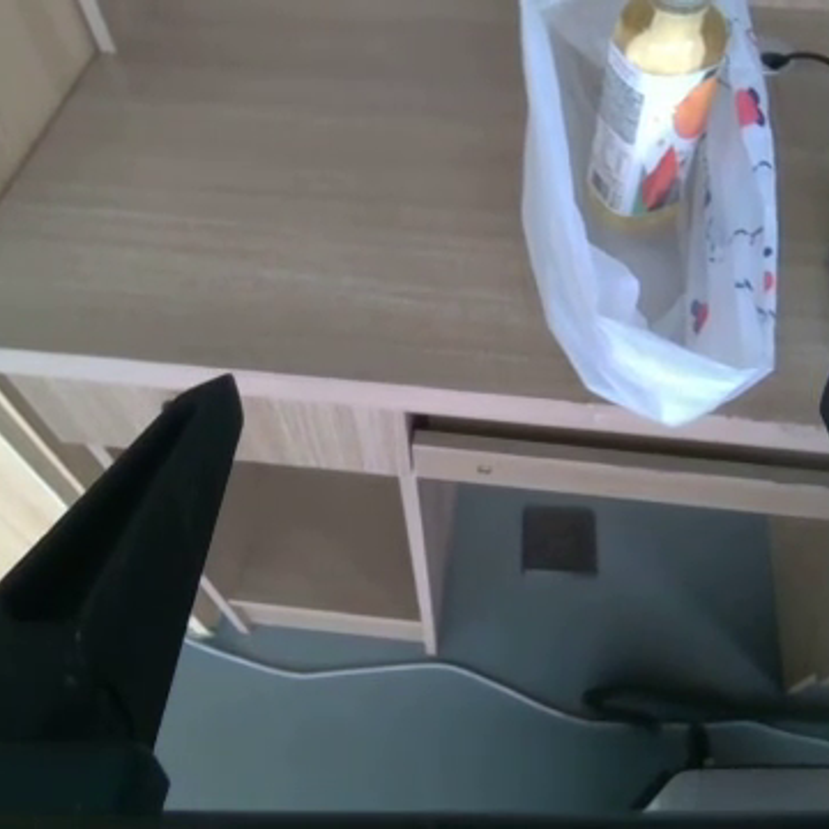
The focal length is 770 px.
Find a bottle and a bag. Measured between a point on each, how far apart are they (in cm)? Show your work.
Bottle: pixel (666, 49), depth ≈ 43.9 cm
Bag: pixel (655, 298), depth ≈ 50.5 cm
Difference across the image ≈ 13.4 cm
Depth difference = 50.5 − 43.9 = 6.6 cm
Distance = √(difference across the image² + depth difference²) = √(13.4² + 6.6²) = 14.9 cm
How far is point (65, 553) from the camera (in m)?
0.09
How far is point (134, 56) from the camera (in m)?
0.66
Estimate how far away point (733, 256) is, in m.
0.42
